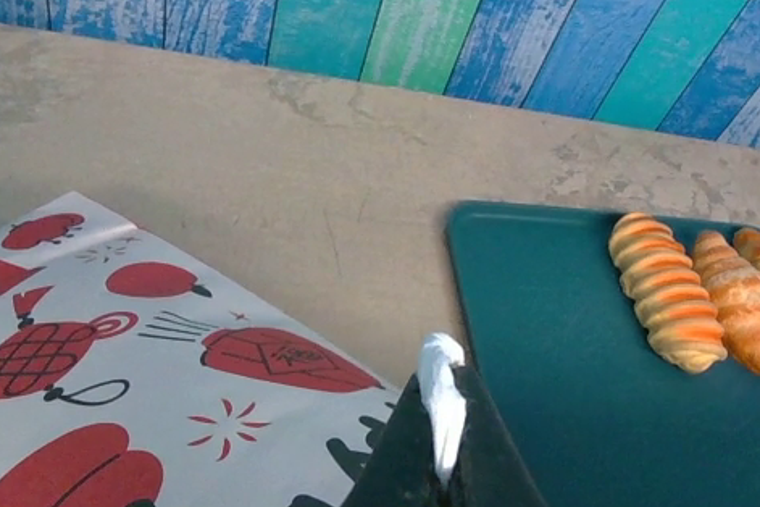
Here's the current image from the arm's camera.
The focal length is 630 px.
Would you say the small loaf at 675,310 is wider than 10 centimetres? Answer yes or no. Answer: no
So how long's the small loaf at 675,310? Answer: about 14.2 centimetres
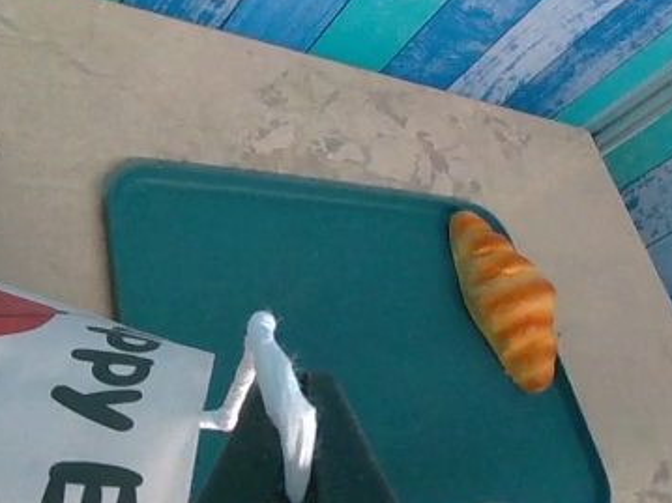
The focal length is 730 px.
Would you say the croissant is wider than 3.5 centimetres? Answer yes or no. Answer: yes
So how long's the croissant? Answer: about 14.6 centimetres
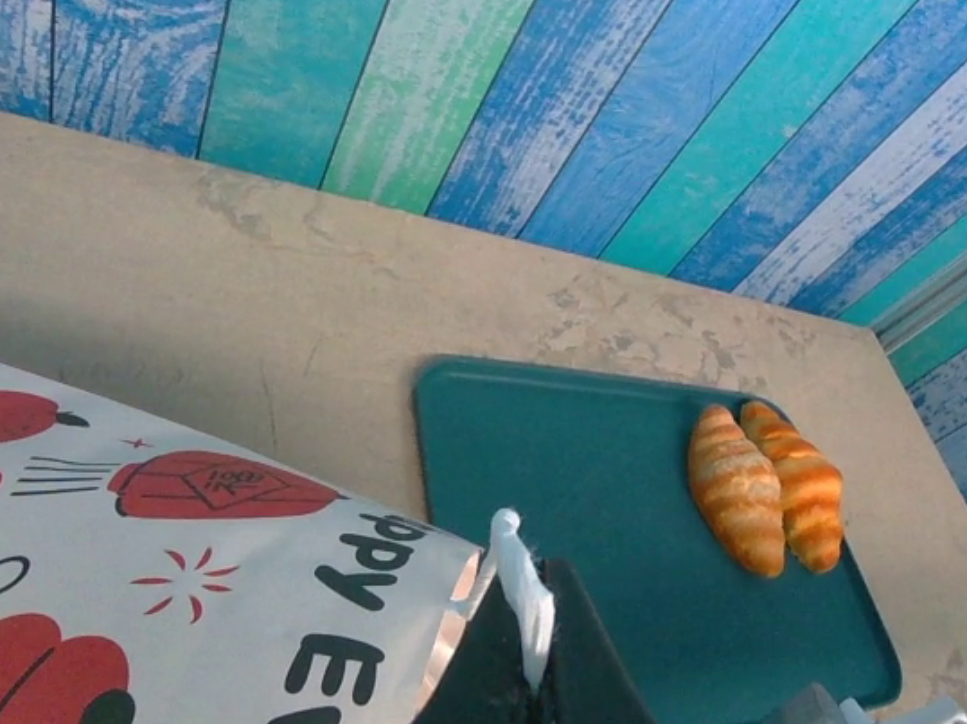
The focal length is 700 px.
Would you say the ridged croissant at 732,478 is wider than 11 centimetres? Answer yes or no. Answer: no
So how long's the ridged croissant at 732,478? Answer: about 12.0 centimetres
